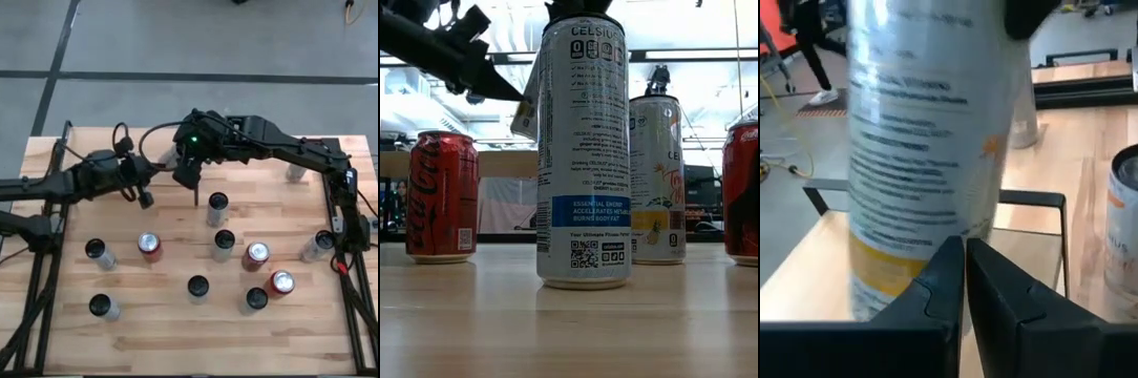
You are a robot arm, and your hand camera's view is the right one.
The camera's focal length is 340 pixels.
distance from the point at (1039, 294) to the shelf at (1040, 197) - 5 inches
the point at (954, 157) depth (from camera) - 4 inches
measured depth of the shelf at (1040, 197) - 8 inches
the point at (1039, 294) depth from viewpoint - 3 inches
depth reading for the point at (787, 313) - 8 inches
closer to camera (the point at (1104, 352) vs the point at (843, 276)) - The point at (1104, 352)
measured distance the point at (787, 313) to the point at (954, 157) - 7 inches
